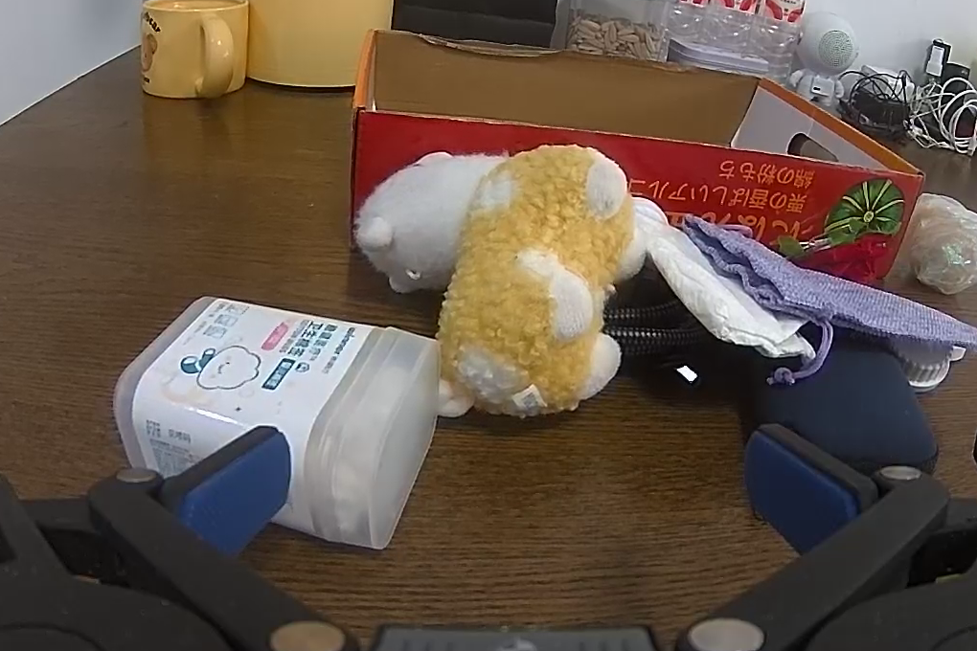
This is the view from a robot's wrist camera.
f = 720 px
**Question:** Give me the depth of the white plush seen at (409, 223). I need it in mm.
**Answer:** Around 284mm.

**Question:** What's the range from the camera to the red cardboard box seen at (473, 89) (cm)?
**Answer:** Around 55.2cm.

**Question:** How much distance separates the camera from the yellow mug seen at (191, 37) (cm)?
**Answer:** Around 51.6cm.

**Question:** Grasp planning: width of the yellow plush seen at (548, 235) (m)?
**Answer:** Around 0.051m.

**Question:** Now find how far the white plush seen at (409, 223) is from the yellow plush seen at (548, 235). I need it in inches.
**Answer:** Around 2.7in.

